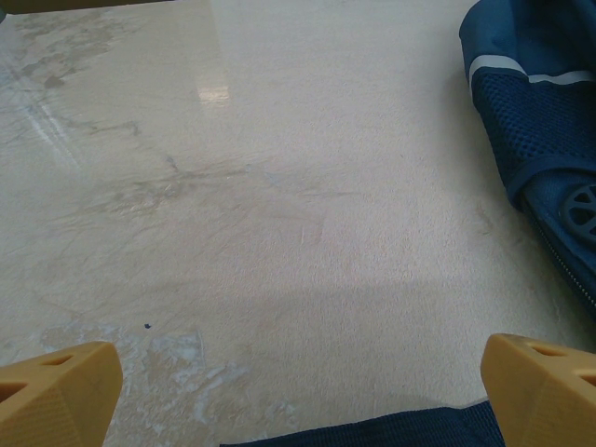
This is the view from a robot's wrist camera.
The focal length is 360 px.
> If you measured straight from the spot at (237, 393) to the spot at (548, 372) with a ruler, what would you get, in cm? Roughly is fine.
11 centimetres.
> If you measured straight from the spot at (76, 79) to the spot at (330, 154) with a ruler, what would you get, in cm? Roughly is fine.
22 centimetres.
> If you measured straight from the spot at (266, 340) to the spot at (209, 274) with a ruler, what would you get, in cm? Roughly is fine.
4 centimetres.
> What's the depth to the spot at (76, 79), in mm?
283 millimetres.
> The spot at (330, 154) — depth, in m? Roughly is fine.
0.22 metres.
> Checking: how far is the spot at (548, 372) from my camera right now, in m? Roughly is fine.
0.07 metres.
